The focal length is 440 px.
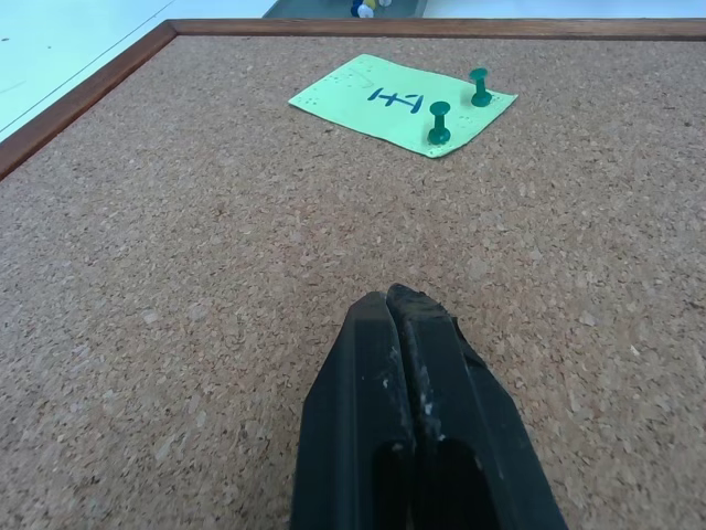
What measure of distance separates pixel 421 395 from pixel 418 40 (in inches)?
7.71

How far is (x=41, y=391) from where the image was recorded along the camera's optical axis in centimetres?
10.3

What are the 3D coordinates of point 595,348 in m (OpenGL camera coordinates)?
(0.054, -0.018, -0.096)

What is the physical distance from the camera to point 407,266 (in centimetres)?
11.6

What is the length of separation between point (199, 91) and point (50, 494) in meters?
0.168

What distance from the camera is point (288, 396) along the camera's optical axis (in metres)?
0.096

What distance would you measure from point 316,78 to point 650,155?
0.440 ft

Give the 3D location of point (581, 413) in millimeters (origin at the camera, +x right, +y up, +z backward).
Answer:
(47, -30, -87)

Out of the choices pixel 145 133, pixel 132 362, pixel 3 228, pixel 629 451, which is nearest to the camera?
pixel 629 451

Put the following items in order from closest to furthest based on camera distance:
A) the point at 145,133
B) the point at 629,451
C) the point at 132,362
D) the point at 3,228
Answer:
the point at 629,451
the point at 132,362
the point at 3,228
the point at 145,133

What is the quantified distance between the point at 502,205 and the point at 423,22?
0.137m

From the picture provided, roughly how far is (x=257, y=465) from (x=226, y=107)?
149 millimetres

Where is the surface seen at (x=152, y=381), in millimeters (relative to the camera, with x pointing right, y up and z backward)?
(-47, -27, -102)

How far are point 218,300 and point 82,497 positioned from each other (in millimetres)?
51

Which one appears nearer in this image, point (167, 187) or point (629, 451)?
point (629, 451)

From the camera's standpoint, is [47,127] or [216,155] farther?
[47,127]

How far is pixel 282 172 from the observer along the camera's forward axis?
5.86 inches

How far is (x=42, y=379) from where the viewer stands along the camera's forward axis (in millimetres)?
105

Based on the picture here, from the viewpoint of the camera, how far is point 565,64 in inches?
7.02

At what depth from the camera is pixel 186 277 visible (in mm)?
122

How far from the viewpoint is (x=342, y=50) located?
0.687ft

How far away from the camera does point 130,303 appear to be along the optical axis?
0.386ft
